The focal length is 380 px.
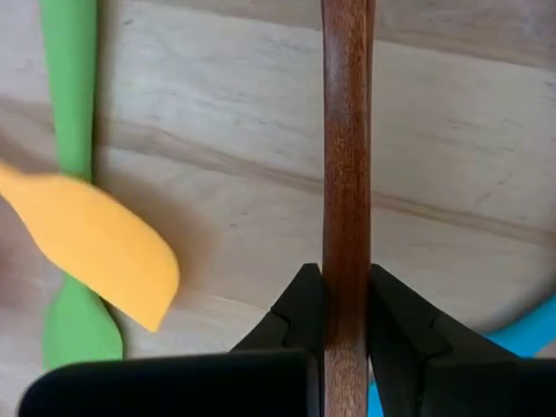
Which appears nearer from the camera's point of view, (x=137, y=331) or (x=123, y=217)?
(x=123, y=217)

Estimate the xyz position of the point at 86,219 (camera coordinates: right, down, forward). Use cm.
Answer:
(-6.3, 0.4, 12.8)

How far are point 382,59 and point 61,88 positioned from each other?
9.9 cm

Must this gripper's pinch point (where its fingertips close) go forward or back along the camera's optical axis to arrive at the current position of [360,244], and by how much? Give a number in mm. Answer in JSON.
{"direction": "back", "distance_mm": 21}

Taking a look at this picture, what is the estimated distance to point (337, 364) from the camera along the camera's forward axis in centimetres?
8.7

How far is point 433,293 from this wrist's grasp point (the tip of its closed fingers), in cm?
3.2

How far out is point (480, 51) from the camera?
9.4 centimetres

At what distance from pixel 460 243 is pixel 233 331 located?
0.281 ft

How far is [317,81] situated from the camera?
0.108 metres

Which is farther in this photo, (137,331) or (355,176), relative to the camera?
(137,331)

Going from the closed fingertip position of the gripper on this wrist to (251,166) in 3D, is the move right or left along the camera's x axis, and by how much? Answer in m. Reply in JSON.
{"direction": "left", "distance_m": 0.027}

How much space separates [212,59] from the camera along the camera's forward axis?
0.115 m

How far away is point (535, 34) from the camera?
90 mm

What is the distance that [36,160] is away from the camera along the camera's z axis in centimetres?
14.4

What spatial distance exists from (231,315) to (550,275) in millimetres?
105

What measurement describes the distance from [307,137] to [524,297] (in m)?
0.082

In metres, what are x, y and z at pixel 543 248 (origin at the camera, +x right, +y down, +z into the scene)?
(0.077, 0.012, 0.102)

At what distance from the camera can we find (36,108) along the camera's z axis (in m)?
0.138

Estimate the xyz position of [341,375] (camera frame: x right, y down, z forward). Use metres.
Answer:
(0.015, 0.040, 0.087)

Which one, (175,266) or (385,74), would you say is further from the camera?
(175,266)

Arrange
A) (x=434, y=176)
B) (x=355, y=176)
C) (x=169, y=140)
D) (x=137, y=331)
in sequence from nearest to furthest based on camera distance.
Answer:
(x=355, y=176), (x=434, y=176), (x=169, y=140), (x=137, y=331)

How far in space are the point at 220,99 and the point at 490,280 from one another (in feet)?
0.327

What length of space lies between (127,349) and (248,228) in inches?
3.09

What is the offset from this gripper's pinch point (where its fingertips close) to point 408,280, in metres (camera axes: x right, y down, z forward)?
(0.022, 0.003, 0.008)

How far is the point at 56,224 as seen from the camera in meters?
0.133

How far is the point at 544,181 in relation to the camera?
3.82 inches

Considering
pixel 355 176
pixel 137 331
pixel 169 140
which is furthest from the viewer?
pixel 137 331
